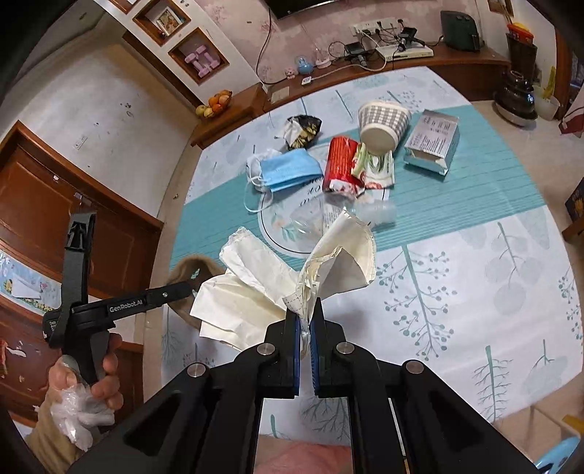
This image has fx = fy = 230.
The depth of the dark wrapper @ (x=304, y=129) is thirty-four centimetres.
The camera is separated from point (x=412, y=199) by twenty-five centimetres.
Looking through the camera, the red packet @ (x=341, y=162) is about twenty-seven centimetres away.
Between the wooden sideboard @ (x=346, y=76) and the small box @ (x=432, y=140), the one that lies farther from the camera is the wooden sideboard.
The photo places the brown bag @ (x=190, y=268) at a depth of twenty-six centimetres.
A string stretched from the brown bag @ (x=190, y=268) to the small box @ (x=432, y=140) would measure thirty-six centimetres.
The blue face mask @ (x=288, y=169) lies at roughly thirty-two centimetres from the camera.
The distance from the camera to the checked paper cup @ (x=381, y=125) is twenty-five centimetres.
